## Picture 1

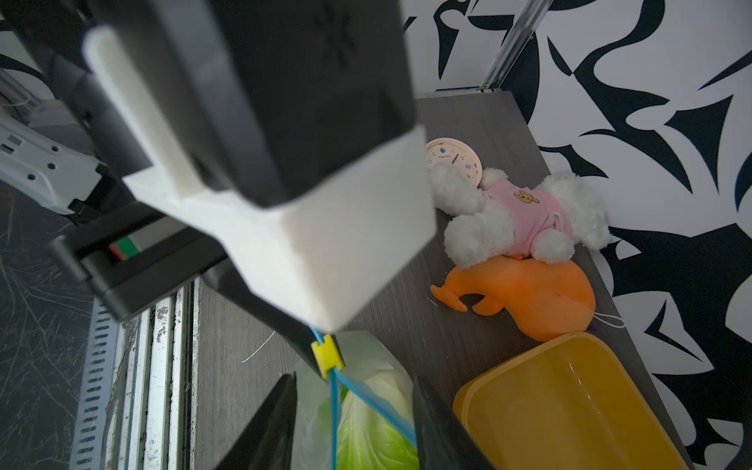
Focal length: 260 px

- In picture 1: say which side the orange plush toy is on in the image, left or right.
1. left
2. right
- 2
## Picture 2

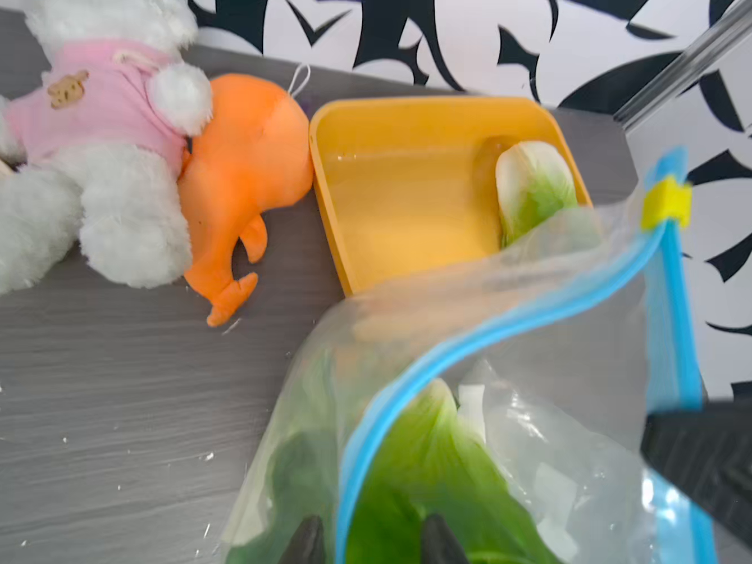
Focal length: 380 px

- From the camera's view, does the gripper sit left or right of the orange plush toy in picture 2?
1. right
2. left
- 1
